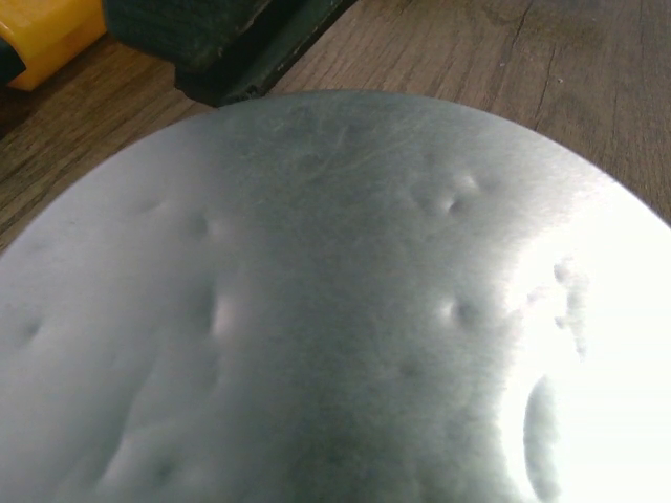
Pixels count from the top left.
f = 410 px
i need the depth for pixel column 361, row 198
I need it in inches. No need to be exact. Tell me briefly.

Looks like 2 inches.

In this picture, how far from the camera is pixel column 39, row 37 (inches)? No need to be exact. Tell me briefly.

Maybe 6 inches.

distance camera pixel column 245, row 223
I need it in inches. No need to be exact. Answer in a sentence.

It's 2 inches away.

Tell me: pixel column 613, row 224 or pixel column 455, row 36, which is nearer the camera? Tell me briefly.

pixel column 613, row 224

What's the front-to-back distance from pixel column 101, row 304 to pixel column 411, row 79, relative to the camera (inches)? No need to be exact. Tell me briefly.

Just about 6 inches.

